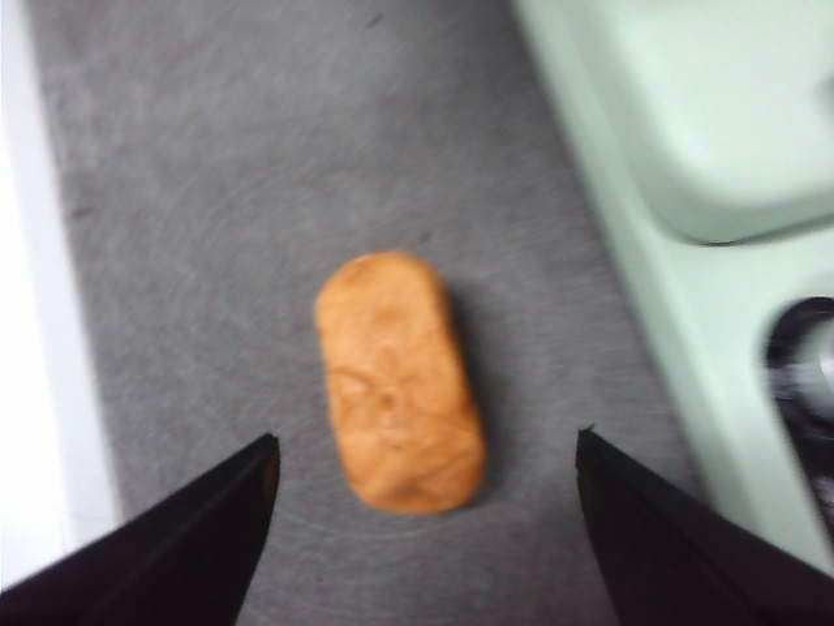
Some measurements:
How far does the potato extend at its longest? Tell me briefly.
Estimated 3.6 inches.
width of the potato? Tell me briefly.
Looks like 1.8 inches.
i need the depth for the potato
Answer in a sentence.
The camera is 7.6 inches from the potato.
